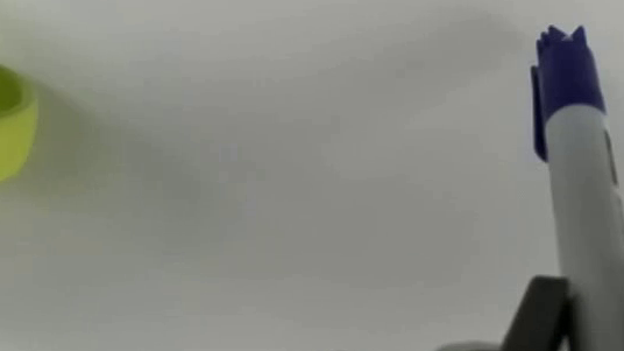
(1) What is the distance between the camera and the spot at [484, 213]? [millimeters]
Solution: 262 mm
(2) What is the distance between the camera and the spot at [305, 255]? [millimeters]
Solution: 270 mm
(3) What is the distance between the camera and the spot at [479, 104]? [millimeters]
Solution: 253 mm
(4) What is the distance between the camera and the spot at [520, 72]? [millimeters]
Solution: 250 mm
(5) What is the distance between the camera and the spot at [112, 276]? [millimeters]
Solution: 277 mm
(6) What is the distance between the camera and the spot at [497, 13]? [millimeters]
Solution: 246 mm
